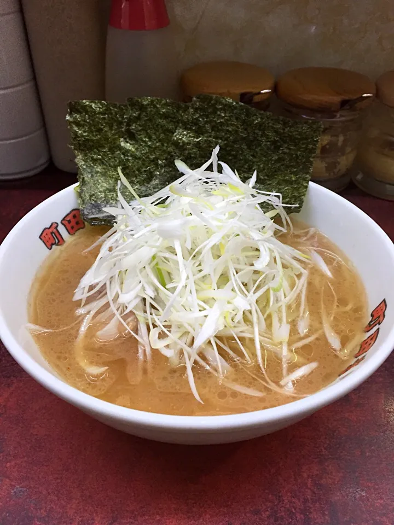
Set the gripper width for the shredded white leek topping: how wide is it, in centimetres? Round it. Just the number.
11
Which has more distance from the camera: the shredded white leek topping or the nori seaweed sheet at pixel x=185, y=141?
nori seaweed sheet
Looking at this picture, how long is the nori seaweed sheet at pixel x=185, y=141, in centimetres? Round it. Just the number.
16
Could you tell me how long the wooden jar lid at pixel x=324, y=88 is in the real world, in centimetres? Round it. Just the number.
7
